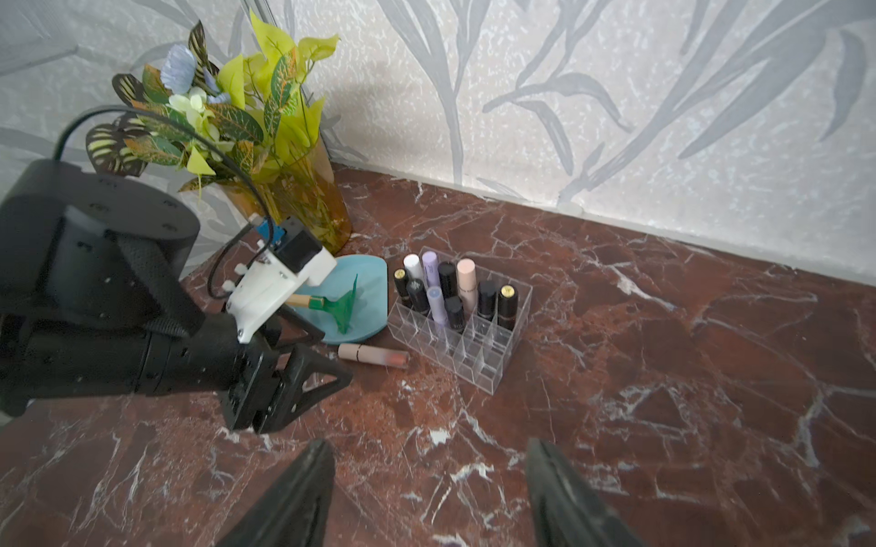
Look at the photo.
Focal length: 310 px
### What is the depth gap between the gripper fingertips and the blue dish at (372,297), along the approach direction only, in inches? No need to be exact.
13

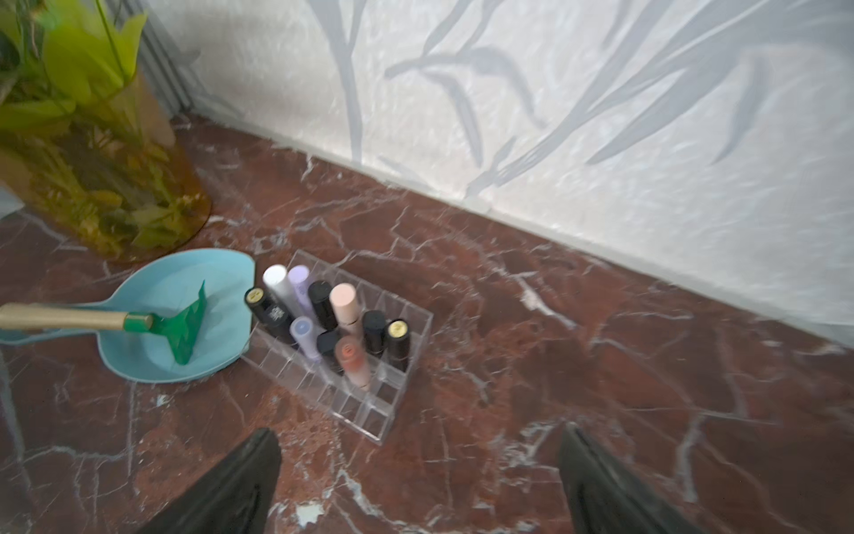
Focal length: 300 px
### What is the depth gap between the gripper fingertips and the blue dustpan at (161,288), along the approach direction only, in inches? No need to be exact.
9

